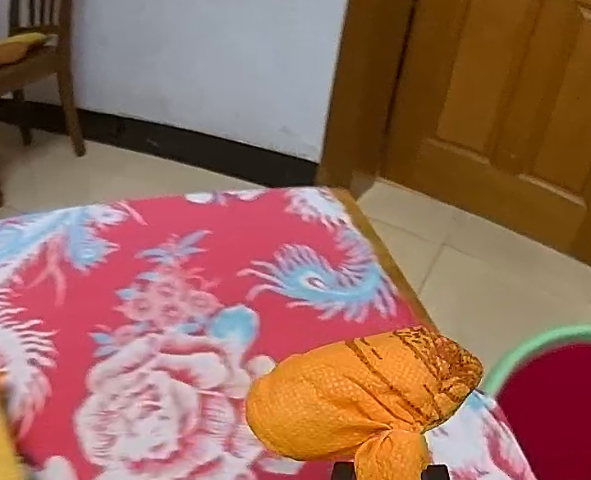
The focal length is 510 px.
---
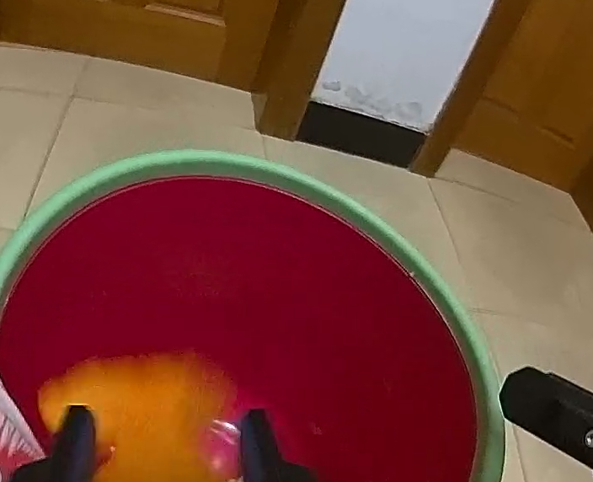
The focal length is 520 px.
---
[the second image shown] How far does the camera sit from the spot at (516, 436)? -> 0.95 m or so.
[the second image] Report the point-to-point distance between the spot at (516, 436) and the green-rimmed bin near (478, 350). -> Straight line: 0.86 m.
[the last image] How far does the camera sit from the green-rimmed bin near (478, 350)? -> The green-rimmed bin near (478, 350) sits about 0.25 m away.
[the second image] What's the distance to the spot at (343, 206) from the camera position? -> About 0.30 m from the camera.
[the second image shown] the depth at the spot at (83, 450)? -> Somewhere near 0.09 m.
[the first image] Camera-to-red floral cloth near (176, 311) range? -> 0.30 m, roughly.
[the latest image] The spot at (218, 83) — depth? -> Roughly 1.46 m.
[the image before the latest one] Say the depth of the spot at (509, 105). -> That's 1.37 m.
